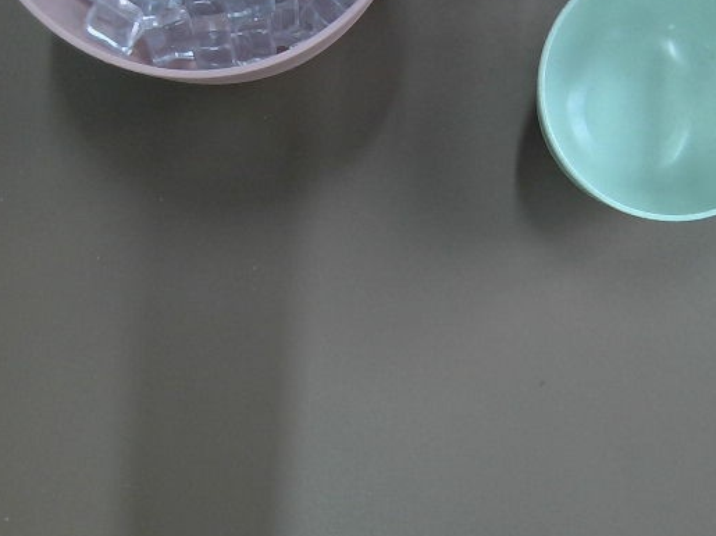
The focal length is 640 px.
Input: What's the camera depth reading for point x=0, y=52?
Output: 37.6cm.
Input: Looking at this photo, what's the depth of point x=145, y=81?
Output: 37.4cm.
Input: At what distance from the camera does point x=410, y=461 appear?
Output: 37.4cm.
Input: Give me the range from the camera to point x=588, y=347.
Output: 37.0cm.
Input: What is the direct line distance between point x=193, y=311 and point x=0, y=52?
Output: 18.7cm.
Input: Find the depth of point x=426, y=453.
Output: 37.3cm.
Input: Tell me the distance from the viewpoint to point x=193, y=311.
Output: 37.5cm.
